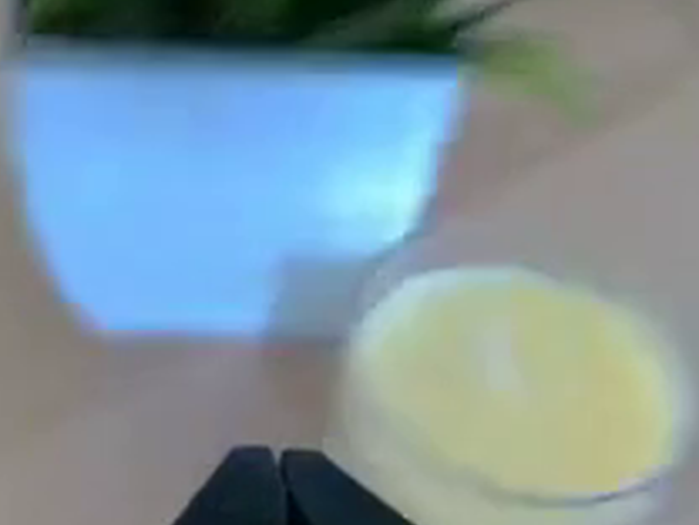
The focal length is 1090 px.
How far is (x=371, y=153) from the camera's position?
0.17 m

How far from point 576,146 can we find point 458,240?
0.04 meters

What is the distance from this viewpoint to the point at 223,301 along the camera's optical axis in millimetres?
196

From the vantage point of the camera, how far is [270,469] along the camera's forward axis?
99 millimetres

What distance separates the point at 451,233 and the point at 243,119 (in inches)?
3.39

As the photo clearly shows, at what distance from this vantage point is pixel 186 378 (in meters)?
0.20

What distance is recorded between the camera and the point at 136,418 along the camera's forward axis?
0.633 ft

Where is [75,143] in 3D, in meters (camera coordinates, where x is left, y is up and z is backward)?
(0.041, 0.018, -0.160)

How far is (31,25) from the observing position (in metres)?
0.15

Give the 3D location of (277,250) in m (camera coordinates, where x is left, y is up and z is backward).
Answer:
(0.013, 0.002, -0.184)

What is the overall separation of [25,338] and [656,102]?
161 mm

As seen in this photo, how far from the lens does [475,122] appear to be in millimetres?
264

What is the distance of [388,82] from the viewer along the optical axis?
6.16 inches

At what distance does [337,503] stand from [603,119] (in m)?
0.20

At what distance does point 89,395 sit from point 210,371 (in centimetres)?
2.3

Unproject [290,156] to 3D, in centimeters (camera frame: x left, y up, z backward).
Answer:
(0.9, 1.6, -16.6)

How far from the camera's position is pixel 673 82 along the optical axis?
281mm
